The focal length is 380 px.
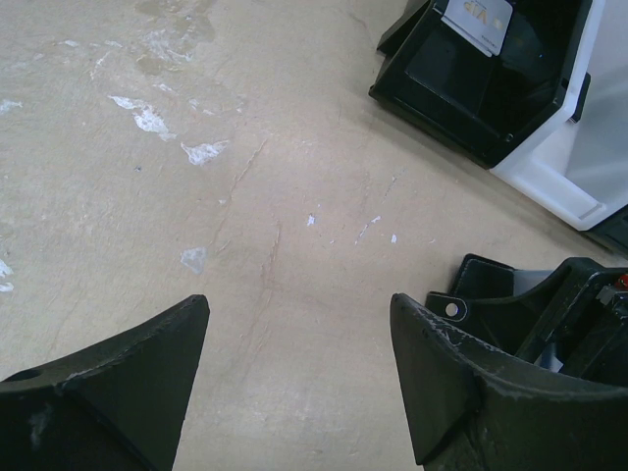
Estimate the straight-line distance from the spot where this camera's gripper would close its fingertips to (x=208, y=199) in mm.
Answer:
133

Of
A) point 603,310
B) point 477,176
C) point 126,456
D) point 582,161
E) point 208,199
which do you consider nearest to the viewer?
point 126,456

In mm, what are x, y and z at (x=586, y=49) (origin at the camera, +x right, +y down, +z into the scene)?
(196, -139, 276)

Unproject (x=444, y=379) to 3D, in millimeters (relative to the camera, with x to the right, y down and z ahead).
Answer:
(29, 33, 89)

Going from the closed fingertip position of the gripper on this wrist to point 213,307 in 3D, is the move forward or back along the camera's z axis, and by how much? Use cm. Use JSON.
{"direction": "forward", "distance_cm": 10.4}

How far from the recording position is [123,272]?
23.3 centimetres

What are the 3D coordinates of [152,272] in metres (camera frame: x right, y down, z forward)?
(-0.104, 0.021, 0.239)

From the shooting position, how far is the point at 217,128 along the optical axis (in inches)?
10.06

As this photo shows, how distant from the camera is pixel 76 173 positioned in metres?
0.224

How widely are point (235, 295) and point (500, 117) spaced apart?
0.816 feet

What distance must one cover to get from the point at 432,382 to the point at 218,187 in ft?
0.647

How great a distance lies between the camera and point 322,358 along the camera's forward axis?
279mm

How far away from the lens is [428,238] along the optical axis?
1.035 feet

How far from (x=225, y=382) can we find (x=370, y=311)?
11.7cm

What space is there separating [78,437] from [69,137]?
212 mm

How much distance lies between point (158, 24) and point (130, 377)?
0.240 meters

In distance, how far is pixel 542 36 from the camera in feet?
0.993

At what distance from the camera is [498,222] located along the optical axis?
1.131 feet

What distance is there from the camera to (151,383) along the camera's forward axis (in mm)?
96

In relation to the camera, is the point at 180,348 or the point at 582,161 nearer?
the point at 180,348

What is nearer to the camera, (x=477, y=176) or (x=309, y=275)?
(x=309, y=275)

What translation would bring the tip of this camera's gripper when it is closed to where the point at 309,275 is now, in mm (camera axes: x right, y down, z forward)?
(1, 1, 129)

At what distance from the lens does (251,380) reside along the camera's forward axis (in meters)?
0.260

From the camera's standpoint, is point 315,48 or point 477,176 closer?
point 315,48

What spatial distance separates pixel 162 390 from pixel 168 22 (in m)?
0.238

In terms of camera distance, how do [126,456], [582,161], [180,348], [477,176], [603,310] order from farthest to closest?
[582,161], [477,176], [603,310], [180,348], [126,456]

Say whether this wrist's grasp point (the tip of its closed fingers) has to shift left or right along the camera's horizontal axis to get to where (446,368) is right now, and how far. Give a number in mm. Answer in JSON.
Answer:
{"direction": "right", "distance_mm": 38}
